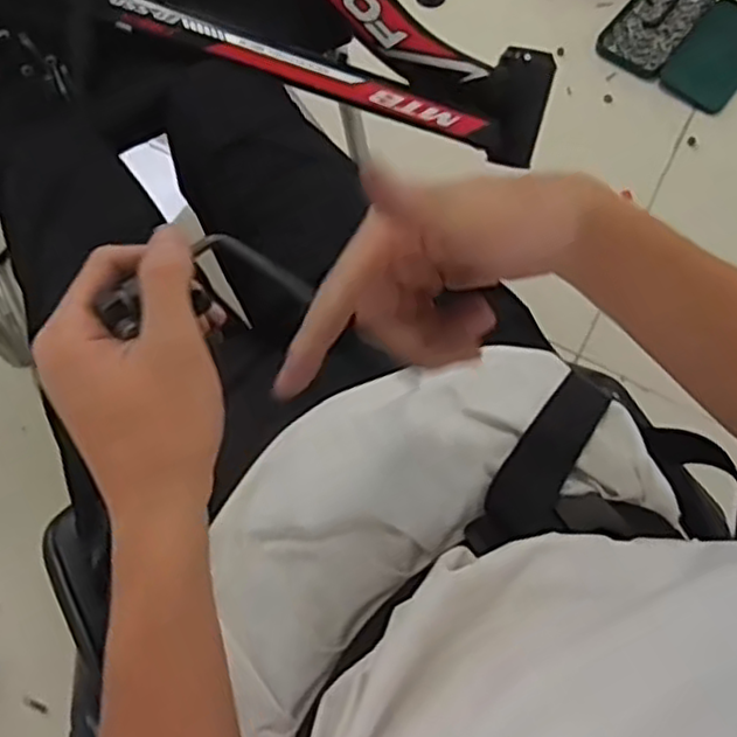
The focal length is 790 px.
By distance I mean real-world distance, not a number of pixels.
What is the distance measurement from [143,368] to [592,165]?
3.613ft

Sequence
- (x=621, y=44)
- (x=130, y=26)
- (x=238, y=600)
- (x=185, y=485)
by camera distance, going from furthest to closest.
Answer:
(x=621, y=44) → (x=130, y=26) → (x=238, y=600) → (x=185, y=485)

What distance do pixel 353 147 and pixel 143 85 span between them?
376mm

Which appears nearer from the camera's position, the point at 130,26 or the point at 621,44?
the point at 130,26

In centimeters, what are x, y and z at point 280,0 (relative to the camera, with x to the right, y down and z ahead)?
(-9.3, -39.4, 79.5)

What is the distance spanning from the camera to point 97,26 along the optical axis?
71.5 centimetres

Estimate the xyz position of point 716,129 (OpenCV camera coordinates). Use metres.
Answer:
(0.574, -0.397, 1.240)

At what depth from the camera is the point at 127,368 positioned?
1.045ft

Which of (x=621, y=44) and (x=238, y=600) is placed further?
(x=621, y=44)

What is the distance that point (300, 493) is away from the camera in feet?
1.46

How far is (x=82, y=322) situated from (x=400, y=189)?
144 mm

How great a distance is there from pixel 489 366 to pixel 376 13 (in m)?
0.42

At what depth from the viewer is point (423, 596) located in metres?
0.35

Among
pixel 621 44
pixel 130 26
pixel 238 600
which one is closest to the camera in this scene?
pixel 238 600

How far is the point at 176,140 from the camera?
699mm

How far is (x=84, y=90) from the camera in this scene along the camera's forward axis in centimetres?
73.7

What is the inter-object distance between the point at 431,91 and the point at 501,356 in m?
0.38

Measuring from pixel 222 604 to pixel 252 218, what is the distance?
323 mm

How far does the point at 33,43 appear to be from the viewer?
0.75m

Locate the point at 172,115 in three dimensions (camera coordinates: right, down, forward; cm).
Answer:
(-17.3, -22.7, 67.8)

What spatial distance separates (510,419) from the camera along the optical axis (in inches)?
18.46

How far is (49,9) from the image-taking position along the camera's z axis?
2.366 ft
